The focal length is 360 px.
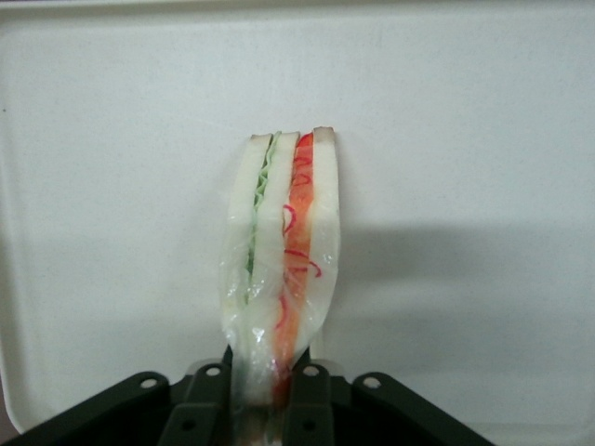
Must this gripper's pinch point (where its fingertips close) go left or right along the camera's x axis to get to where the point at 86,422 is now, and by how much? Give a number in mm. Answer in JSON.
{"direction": "left", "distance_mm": 43}

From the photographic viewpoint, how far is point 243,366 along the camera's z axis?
0.396ft

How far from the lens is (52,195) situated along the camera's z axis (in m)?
0.216

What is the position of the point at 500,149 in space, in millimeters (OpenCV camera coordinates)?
(111, -44, 199)

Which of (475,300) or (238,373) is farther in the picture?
(475,300)

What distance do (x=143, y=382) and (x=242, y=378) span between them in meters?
0.031

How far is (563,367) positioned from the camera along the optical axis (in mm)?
217

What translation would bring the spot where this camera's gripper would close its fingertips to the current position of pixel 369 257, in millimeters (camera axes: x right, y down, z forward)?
(53, -35, 49)

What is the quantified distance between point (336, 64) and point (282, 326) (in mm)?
146

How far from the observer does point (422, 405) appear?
3.89 inches

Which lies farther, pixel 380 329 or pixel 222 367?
pixel 380 329

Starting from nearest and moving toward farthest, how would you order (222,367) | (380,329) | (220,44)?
(222,367)
(220,44)
(380,329)

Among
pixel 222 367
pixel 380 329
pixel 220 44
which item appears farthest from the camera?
pixel 380 329

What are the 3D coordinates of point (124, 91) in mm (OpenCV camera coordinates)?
(-100, -78, 204)

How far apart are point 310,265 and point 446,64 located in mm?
139

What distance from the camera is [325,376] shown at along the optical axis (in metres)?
0.115

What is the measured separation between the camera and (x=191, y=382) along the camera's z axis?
0.369 feet

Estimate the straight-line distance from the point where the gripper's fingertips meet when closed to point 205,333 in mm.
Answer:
79

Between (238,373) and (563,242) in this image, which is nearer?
(238,373)

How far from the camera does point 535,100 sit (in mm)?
194

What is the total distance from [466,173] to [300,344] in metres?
0.141

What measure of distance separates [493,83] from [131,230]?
0.731ft

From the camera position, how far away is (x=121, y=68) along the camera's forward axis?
20.2cm

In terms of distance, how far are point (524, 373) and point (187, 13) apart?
0.945 feet

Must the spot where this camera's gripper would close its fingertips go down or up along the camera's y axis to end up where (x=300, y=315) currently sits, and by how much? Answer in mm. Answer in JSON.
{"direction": "up", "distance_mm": 22}

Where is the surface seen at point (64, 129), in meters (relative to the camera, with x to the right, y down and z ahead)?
(-0.138, -0.057, 0.209)

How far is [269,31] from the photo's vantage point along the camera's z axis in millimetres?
196
